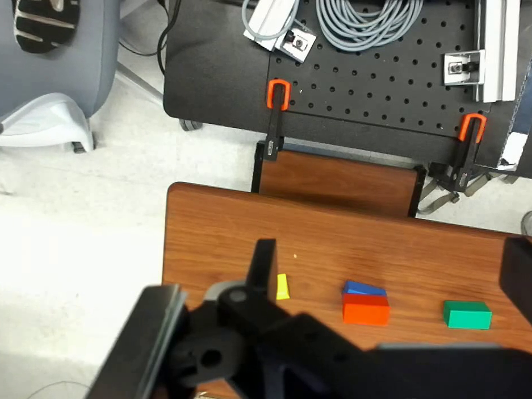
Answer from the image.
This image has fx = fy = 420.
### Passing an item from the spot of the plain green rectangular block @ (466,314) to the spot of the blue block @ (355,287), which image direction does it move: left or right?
left

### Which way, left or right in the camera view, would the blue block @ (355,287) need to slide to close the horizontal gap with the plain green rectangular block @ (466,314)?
right

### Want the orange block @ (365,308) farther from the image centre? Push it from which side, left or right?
left

